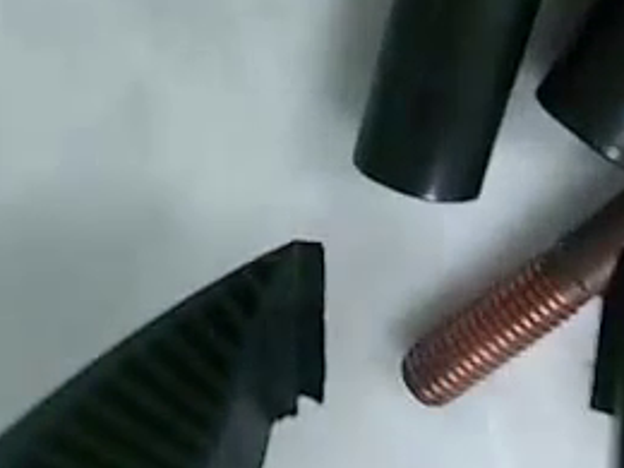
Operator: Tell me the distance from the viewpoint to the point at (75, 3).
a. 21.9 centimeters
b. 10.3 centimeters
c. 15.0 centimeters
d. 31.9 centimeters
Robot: c.
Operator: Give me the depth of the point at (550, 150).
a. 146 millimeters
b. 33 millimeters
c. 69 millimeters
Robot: a.
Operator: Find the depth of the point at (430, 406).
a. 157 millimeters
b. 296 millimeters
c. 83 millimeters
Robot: a.
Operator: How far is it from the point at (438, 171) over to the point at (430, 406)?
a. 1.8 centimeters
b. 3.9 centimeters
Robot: b.
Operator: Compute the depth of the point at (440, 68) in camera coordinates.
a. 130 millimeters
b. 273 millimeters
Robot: a.
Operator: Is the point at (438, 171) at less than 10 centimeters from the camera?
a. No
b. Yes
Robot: a.
